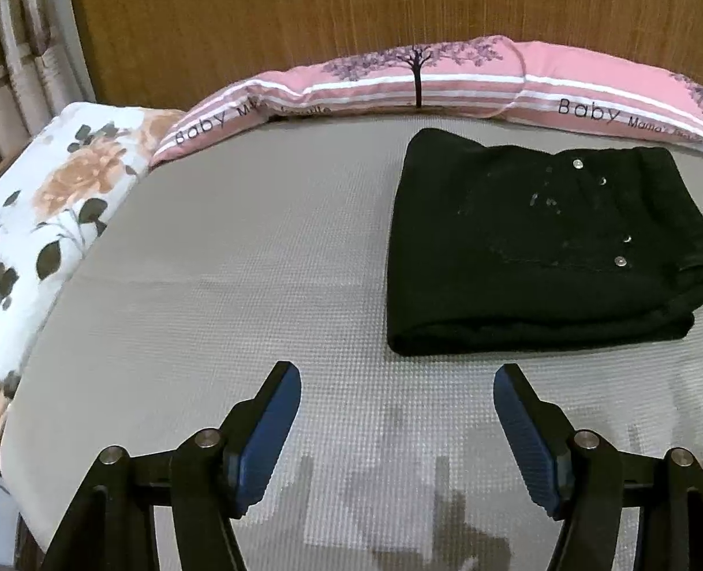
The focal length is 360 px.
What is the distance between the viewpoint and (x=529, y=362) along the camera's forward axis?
0.704 ft

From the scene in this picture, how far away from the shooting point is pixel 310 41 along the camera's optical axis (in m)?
0.554

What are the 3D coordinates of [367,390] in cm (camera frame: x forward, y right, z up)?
(22.4, 1.0, -6.8)

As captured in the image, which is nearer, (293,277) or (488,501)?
(488,501)

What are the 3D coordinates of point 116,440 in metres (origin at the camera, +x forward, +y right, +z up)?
(0.221, -0.192, -0.123)

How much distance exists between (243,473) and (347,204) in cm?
30.5

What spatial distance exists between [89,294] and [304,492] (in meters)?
0.329

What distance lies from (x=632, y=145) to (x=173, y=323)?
60.6cm

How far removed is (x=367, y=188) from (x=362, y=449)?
254mm

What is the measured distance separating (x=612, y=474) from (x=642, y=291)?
0.205 metres

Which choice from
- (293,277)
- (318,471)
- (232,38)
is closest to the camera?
(318,471)

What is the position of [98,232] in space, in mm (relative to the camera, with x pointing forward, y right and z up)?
(404, -357, 69)

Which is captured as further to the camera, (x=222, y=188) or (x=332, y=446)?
(x=222, y=188)

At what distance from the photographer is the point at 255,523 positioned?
0.177 meters

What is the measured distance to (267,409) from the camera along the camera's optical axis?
0.298 feet

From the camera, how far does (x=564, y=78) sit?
1.149 feet

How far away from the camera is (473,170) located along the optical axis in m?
0.297

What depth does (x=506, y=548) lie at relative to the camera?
0.144 meters

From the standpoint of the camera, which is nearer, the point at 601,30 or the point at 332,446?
the point at 332,446

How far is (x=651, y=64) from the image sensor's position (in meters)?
0.380

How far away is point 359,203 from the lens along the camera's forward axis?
0.345m

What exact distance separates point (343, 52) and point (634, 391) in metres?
0.670

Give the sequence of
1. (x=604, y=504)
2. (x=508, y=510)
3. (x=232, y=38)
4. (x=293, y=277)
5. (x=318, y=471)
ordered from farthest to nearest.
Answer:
(x=232, y=38) → (x=293, y=277) → (x=318, y=471) → (x=508, y=510) → (x=604, y=504)
